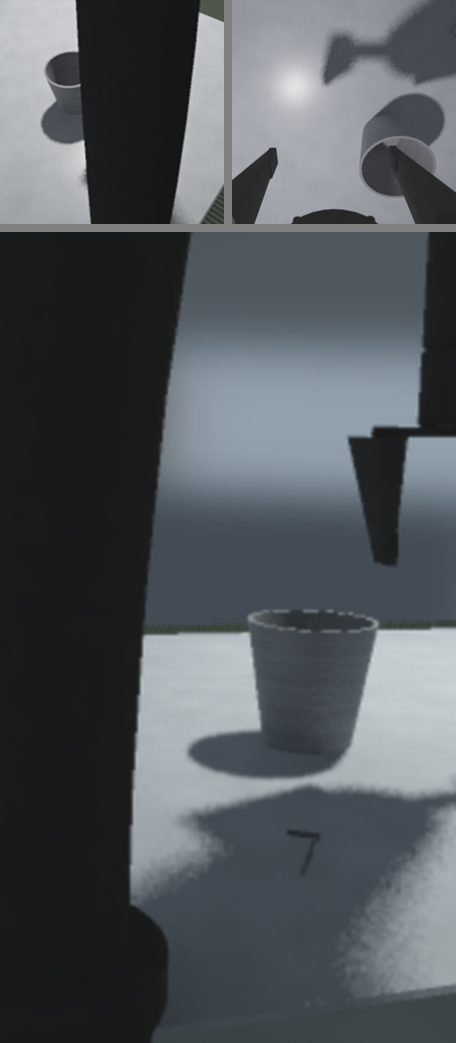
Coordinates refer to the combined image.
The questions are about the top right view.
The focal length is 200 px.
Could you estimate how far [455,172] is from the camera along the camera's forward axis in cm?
35.2

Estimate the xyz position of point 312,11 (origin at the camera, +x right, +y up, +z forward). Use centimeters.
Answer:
(-4.1, 13.0, 24.9)

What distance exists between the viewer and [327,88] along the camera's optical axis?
11.42 inches

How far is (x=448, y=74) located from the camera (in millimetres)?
287

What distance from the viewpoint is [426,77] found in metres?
0.288

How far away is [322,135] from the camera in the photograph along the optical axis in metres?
0.320

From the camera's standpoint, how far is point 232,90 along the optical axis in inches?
11.29

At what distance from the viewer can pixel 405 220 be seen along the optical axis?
39.5 centimetres

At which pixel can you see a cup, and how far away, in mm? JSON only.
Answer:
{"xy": [377, 156], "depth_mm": 314}

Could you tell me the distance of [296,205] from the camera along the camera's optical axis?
0.377 metres

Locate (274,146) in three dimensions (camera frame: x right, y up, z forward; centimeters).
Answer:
(-11.6, -5.7, 32.7)

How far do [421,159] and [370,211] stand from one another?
0.178 metres
